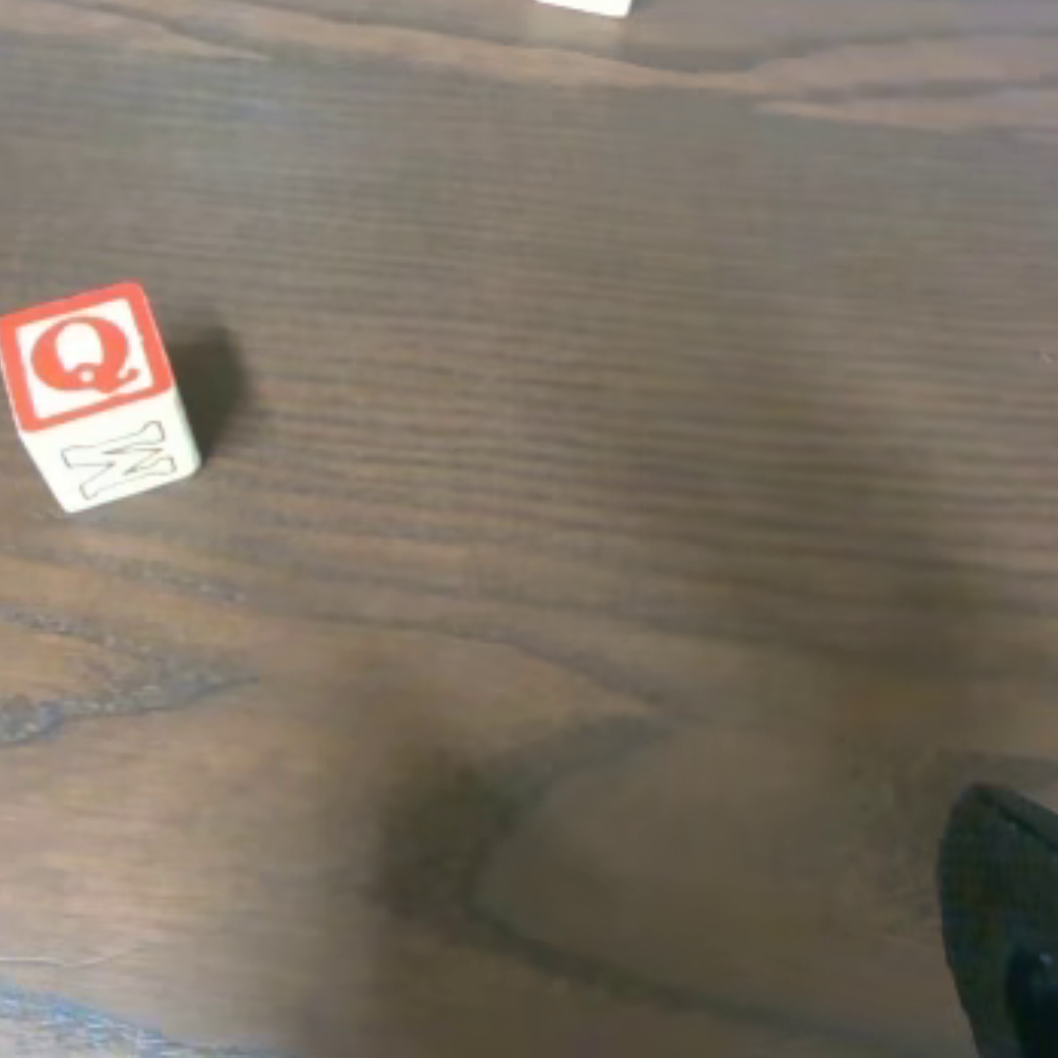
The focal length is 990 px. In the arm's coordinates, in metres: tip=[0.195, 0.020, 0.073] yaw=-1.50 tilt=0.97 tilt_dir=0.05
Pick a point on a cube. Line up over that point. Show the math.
Cube: at (83, 361)
Going straight down, the gripper lands at: (426, 966)
Gap right in the picture ≈ -0.069 m
Gap up in the picture ≈ 0.101 m
Picture right, in the arm's axes = (cos(yaw), sin(yaw)) = (cos(-1.50), sin(-1.50)) = (0.071, -0.997)
Picture up, in the arm's axes = (-sin(yaw), cos(yaw)) = (0.997, 0.071)
Move = gap right · picture right + gap up · picture up = -0.069 · (0.071, -0.997) + 0.101 · (0.997, 0.071) = (0.096, 0.076) m
Goal = tip + move = (0.195, 0.020) + (0.096, 0.076) = (0.291, 0.096) m
Distance to move = √(0.096² + 0.076²) = 0.122 m
Lined up already (within 0.02 m)? 0.122 ≥ 0.02, so no
